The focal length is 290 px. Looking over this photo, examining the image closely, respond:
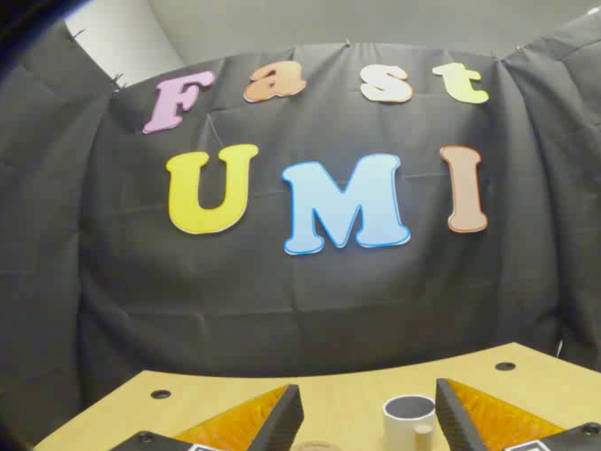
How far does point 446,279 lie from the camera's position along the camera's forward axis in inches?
32.70

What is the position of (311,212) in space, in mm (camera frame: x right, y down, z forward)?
(34, -50, 948)

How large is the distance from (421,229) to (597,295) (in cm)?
66.2

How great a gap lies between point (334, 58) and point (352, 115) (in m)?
0.377

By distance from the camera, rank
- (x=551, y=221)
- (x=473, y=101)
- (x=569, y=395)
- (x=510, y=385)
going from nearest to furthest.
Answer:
(x=569, y=395) < (x=510, y=385) < (x=551, y=221) < (x=473, y=101)

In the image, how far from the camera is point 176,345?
0.918 metres

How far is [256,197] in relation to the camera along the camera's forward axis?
3.251 ft

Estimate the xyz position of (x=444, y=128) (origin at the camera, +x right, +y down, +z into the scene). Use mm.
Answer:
(508, -432, 915)

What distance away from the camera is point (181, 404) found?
491 mm

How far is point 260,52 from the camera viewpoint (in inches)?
44.31

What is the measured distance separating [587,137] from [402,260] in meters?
0.862

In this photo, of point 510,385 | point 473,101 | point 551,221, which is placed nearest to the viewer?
point 510,385

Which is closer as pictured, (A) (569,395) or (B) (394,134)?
(A) (569,395)

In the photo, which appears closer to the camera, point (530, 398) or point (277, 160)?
point (530, 398)

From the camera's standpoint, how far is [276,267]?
93.5cm

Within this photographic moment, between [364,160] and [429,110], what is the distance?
363mm

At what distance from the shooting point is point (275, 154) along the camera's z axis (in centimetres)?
100.9

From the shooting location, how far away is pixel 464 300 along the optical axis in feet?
2.642

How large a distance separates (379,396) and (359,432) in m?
0.154

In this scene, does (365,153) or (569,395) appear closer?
(569,395)

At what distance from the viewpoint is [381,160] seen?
93.4 centimetres

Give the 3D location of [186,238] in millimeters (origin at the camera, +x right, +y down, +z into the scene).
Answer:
(-418, 44, 979)

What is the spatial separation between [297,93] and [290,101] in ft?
0.164
